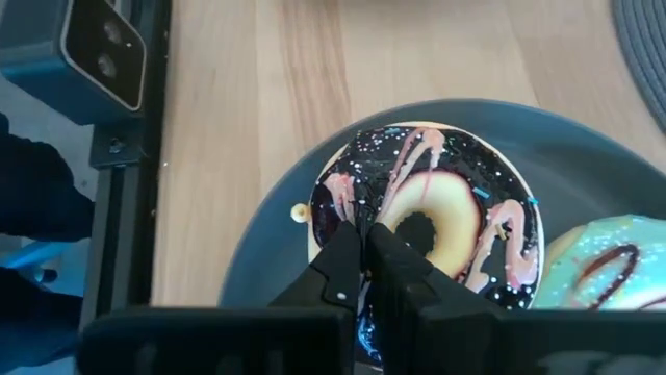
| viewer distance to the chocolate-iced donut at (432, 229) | 110 millimeters. |
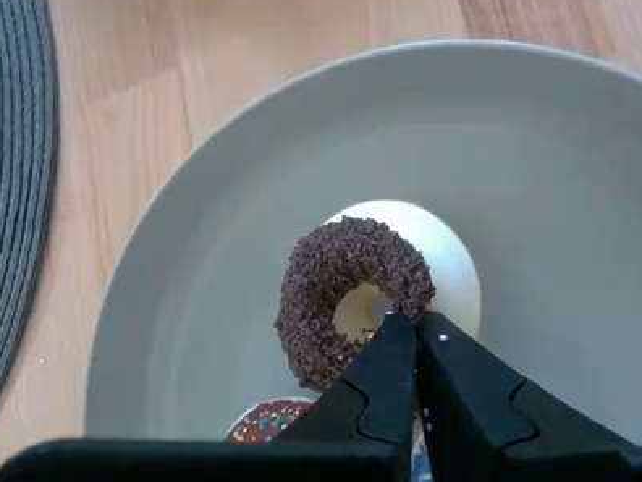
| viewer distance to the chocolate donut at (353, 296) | 133 millimeters. |
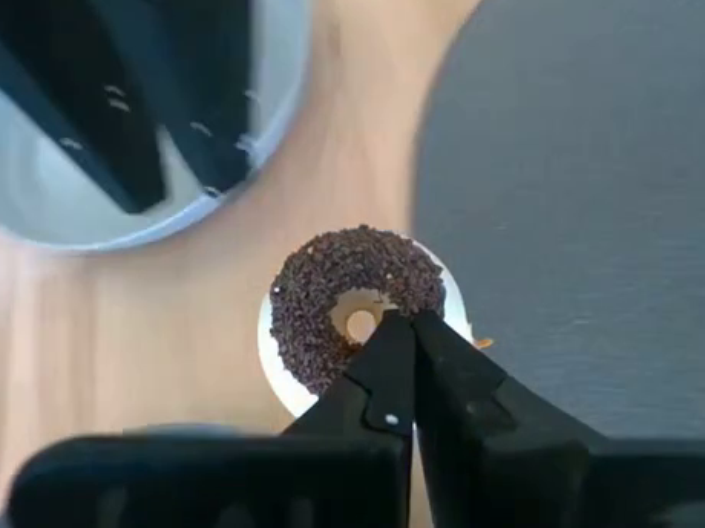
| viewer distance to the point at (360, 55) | 239 millimeters. |
